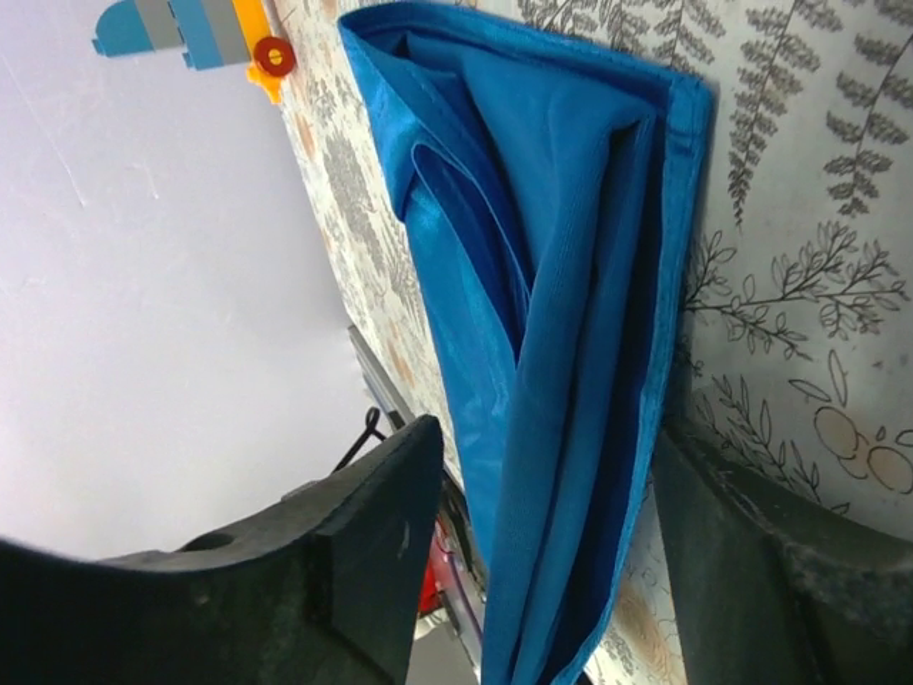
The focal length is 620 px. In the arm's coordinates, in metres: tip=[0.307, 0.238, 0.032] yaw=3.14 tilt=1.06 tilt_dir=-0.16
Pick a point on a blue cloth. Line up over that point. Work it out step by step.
Blue cloth: at (541, 134)
Where the gripper would land: (641, 383)
Gap right in the picture ≈ -0.022 m
Gap up in the picture ≈ 0.062 m
Picture right, in the arm's axes = (cos(yaw), sin(yaw)) = (cos(3.14), sin(3.14)) = (-1.000, 0.002)
Picture up, in the arm's axes = (-sin(yaw), cos(yaw)) = (-0.002, -1.000)
Move = gap right × picture right + gap up × picture up = -0.022 × (-1.000, 0.002) + 0.062 × (-0.002, -1.000) = (0.022, -0.062) m
Goal = tip + move = (0.307, 0.238) + (0.022, -0.062) = (0.329, 0.176) m
Distance to move = √(0.022² + (-0.062)²) = 0.066 m
Lined up before moving (within 0.02 m)? 0.066 ≥ 0.02, so no
